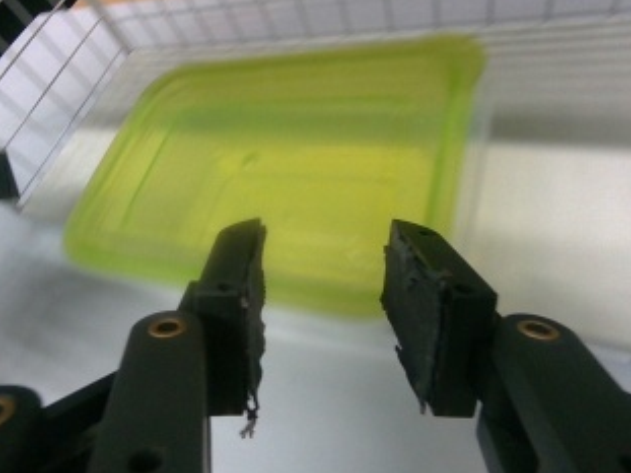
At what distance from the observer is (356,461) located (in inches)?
6.31

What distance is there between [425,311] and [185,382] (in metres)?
0.047

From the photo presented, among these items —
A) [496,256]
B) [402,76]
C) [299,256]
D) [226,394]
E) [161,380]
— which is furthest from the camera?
[402,76]

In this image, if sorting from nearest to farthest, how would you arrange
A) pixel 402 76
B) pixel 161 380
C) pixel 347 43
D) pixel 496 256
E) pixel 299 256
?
pixel 161 380, pixel 496 256, pixel 299 256, pixel 402 76, pixel 347 43

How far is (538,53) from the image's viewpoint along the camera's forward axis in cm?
21.3

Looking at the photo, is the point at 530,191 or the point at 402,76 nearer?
the point at 530,191

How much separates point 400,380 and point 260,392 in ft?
0.189

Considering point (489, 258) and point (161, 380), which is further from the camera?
point (489, 258)

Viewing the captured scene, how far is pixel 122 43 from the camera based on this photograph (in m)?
0.333

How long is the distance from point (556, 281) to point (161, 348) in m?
0.143

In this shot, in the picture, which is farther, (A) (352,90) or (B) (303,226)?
(A) (352,90)

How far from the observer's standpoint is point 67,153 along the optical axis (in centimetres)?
29.3

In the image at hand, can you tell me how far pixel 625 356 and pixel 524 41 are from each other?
0.487 ft

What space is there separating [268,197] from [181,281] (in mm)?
59

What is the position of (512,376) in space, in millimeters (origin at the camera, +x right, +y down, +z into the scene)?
(29, 21, 68)

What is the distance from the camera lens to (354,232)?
194 millimetres

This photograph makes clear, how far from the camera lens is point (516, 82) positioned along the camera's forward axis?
208mm

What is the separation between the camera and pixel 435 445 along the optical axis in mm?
156

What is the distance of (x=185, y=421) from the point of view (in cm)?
5.3

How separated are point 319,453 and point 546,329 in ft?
0.384

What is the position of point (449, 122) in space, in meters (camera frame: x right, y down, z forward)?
(0.061, -0.052, 0.207)

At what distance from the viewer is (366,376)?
0.175 meters

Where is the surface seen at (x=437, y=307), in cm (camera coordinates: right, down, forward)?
(2.1, 1.3, 8.0)
